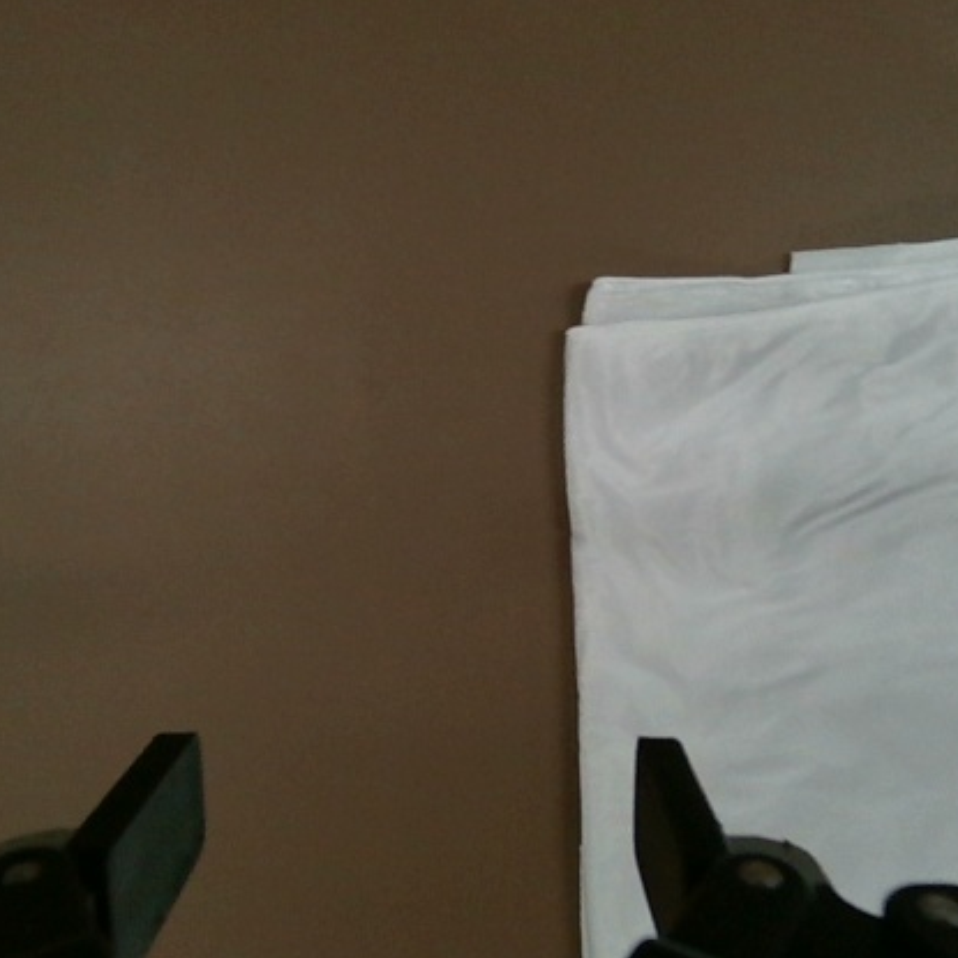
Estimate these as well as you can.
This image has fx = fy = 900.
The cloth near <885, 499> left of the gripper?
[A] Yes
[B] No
B
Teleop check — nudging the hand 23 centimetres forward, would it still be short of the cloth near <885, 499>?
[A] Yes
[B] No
A
